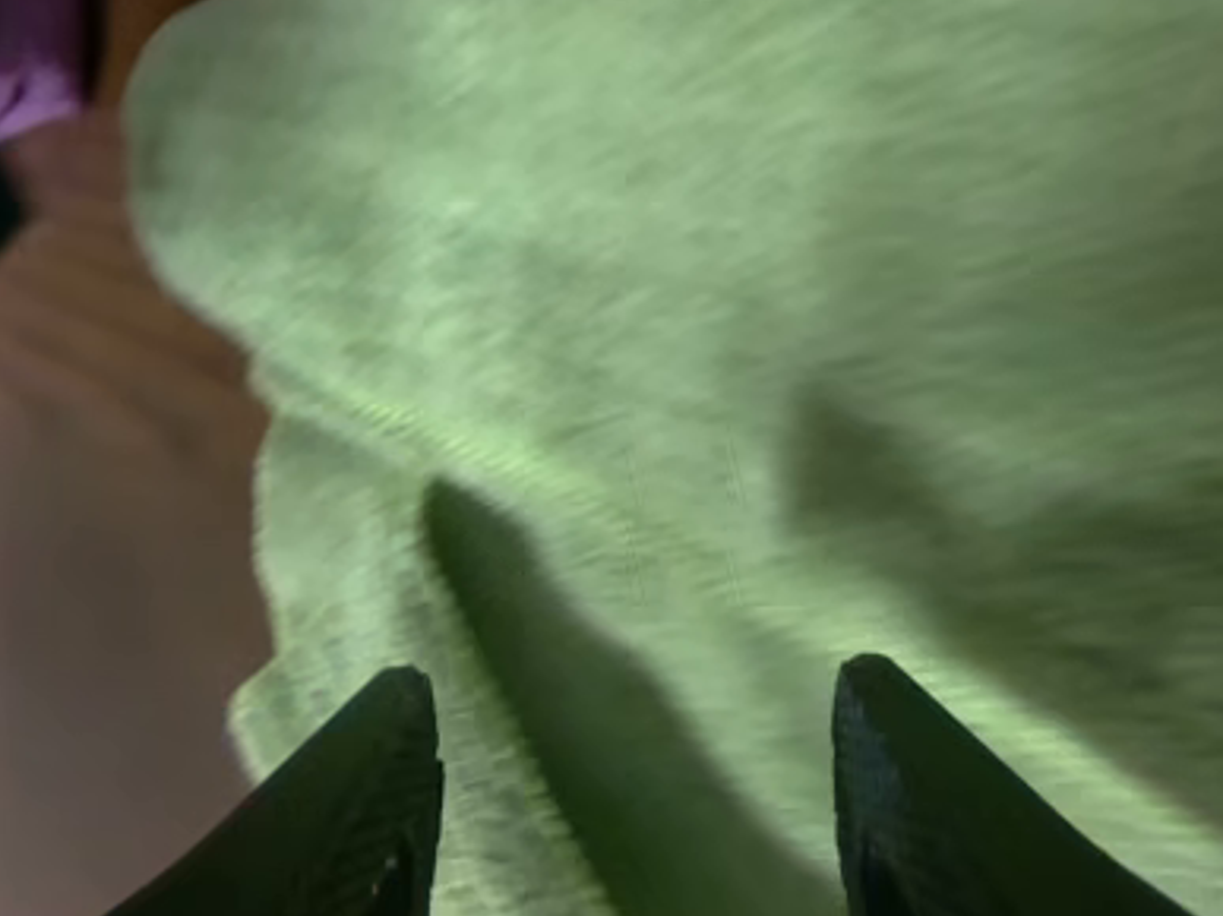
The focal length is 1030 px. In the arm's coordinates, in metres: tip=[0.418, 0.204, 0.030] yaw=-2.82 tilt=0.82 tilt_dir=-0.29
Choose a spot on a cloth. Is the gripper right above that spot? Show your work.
Cloth: pixel (943, 273)
Spot straight below the gripper: (799, 663)
Offset right in the picture ≈ 0.019 m
Offset up in the picture ≈ 0.044 m
Picture right, in the arm's axes = (cos(yaw), sin(yaw)) = (cos(-2.82), sin(-2.82)) = (-0.949, -0.316)
Picture up, in the arm's axes = (-sin(yaw), cos(yaw)) = (0.316, -0.949)
Move = offset right × picture right + offset up × picture up = 0.019 × (-0.949, -0.316) + 0.044 × (0.316, -0.949) = (-0.004, -0.048) m
Goal = tip + move = (0.418, 0.204) + (-0.004, -0.048) = (0.414, 0.156) m
Length of the move = √((-0.004)² + (-0.048)²) = 0.048 m
Lined up (within 0.02 m)? 0.048 ≥ 0.02, so no
